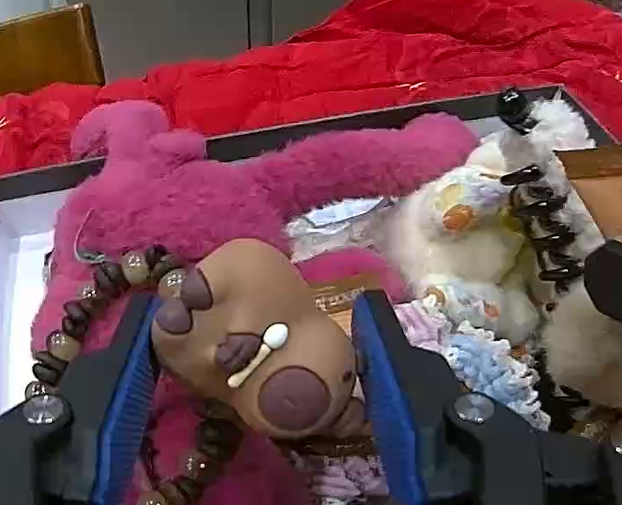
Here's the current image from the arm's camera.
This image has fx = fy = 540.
- Between pixel (556,233) and pixel (124,375), which is nearer the lens?
= pixel (124,375)
- Could you estimate how far pixel (428,427) is from the camera? Answer in centimeters. Digits only.
= 8.1
- How far into the scene is pixel (121,54), counting from the camera? Answer in centimeters. Digits only.
= 106.7
- Depth ordering question: pixel (58,346) in front of pixel (485,87) relative to the camera?
= Yes
- what depth is pixel (162,5) at
Answer in centimeters. Digits only.
= 100.7
